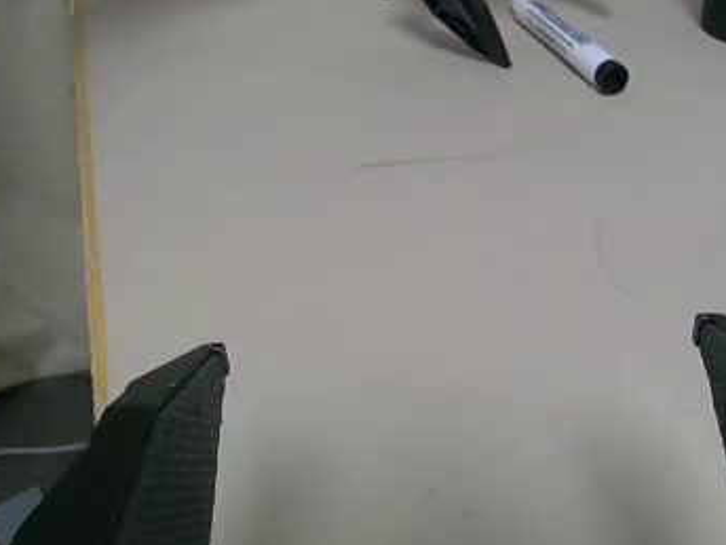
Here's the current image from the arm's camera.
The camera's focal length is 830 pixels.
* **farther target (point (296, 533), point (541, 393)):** point (541, 393)
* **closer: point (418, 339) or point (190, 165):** point (418, 339)
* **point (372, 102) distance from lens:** 328 millimeters
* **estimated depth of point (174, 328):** 225 millimeters
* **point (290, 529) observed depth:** 173 millimeters
